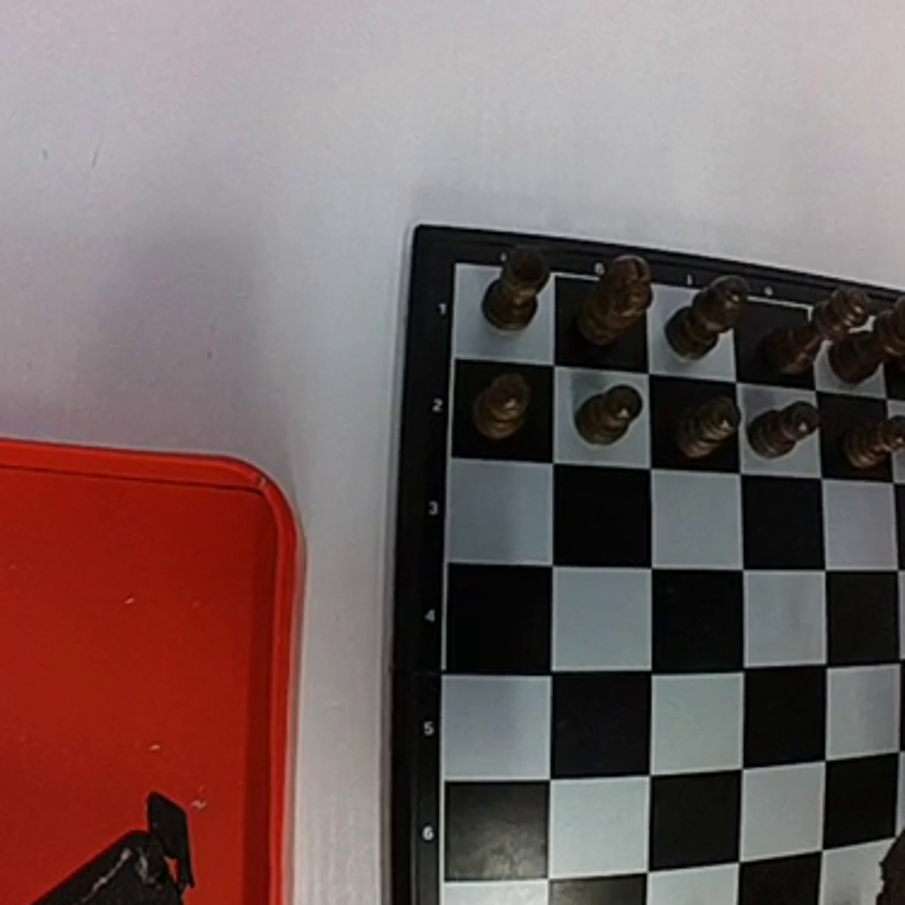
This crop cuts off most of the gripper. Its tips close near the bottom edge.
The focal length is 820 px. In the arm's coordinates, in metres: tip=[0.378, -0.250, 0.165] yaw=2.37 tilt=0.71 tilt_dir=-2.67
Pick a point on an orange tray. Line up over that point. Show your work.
Orange tray: pixel (37, 638)
Going straight down, the gripper lands at: (403, 753)
Error right in the picture ≈ -0.116 m
Error up in the picture ≈ 0.029 m
Picture right, in the arm's axes = (cos(yaw), sin(yaw)) = (cos(2.37), sin(2.37)) = (-0.717, 0.697)
Picture up, in the arm's axes = (-sin(yaw), cos(yaw)) = (-0.697, -0.717)
Move = error right × picture right + error up × picture up = -0.116 × (-0.717, 0.697) + 0.029 × (-0.697, -0.717) = (0.063, -0.102) m
Goal = tip + move = (0.378, -0.250) + (0.063, -0.102) = (0.441, -0.352) m
Distance to move = √(0.063² + (-0.102)²) = 0.120 m
Lined up before the move (within 0.02 m)? 0.120 ≥ 0.02, so no
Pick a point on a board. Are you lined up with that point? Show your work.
Board: pixel (691, 681)
Going straight down, the gripper lands at: (403, 753)
Error right in the picture ≈ 0.089 m
Error up in the picture ≈ 0.021 m
Picture right, in the arm's axes = (cos(yaw), sin(yaw)) = (cos(2.37), sin(2.37)) = (-0.717, 0.697)
Picture up, in the arm's axes = (-sin(yaw), cos(yaw)) = (-0.697, -0.717)
Move = error right × picture right + error up × picture up = 0.089 × (-0.717, 0.697) + 0.021 × (-0.697, -0.717) = (-0.078, 0.047) m
Goal = tip + move = (0.378, -0.250) + (-0.078, 0.047) = (0.300, -0.203) m
Distance to move = √((-0.078)² + 0.047²) = 0.091 m
Lined up (within 0.02 m)? 0.091 ≥ 0.02, so no
